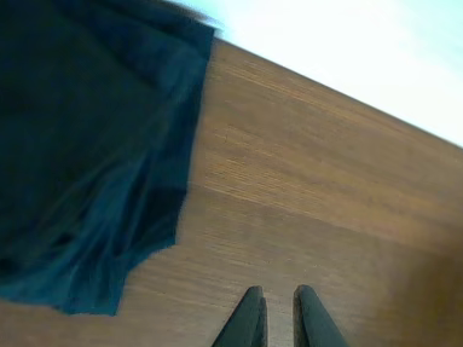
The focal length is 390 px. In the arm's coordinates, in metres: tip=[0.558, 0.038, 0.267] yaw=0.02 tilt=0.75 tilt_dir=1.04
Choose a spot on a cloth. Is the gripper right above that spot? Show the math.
Cloth: pixel (50, 64)
Going straight down, the gripper lands at: (148, 255)
Gap right in the picture ~ -0.077 m
Gap up in the picture ~ 0.130 m
Picture right, in the arm's axes = (cos(yaw), sin(yaw)) = (cos(0.02), sin(0.02)) = (1.000, 0.020)
Picture up, in the arm's axes = (-sin(yaw), cos(yaw)) = (-0.020, 1.000)
Move = gap right * picture right + gap up * picture up = -0.077 * (1.000, 0.020) + 0.130 * (-0.020, 1.000) = (-0.080, 0.128) m
Goal = tip + move = (0.558, 0.038) + (-0.080, 0.128) = (0.478, 0.166) m
Length of the move = sqrt((-0.080)**2 + 0.128**2) = 0.151 m
Lined up (within 0.02 m)? 0.151 >= 0.02, so no
